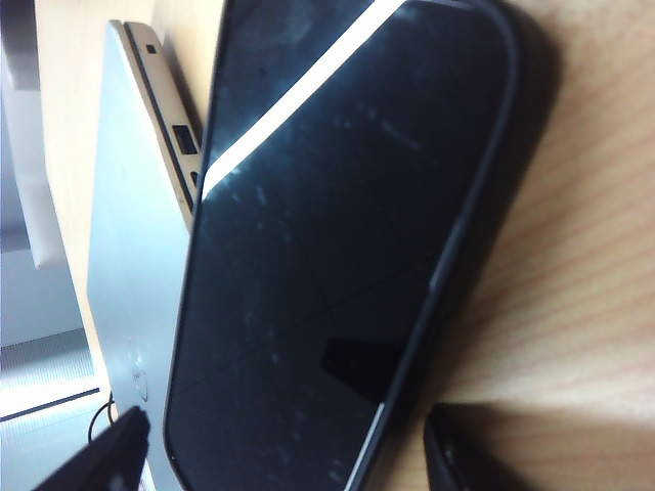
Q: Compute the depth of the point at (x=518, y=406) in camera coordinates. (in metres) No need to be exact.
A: 0.08
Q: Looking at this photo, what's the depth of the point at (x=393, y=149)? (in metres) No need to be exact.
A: 0.08
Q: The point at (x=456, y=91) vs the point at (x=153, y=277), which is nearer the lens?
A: point at (x=456, y=91)
